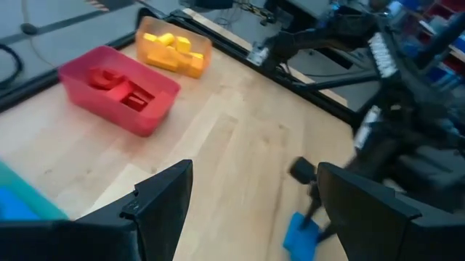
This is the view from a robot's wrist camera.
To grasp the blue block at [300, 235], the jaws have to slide right.
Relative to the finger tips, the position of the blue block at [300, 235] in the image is lower.
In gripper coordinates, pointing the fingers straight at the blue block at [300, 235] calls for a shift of 10.4 cm right and 25.2 cm down.
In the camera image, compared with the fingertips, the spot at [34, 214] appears lower.
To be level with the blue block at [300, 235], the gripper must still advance 22.5 cm.
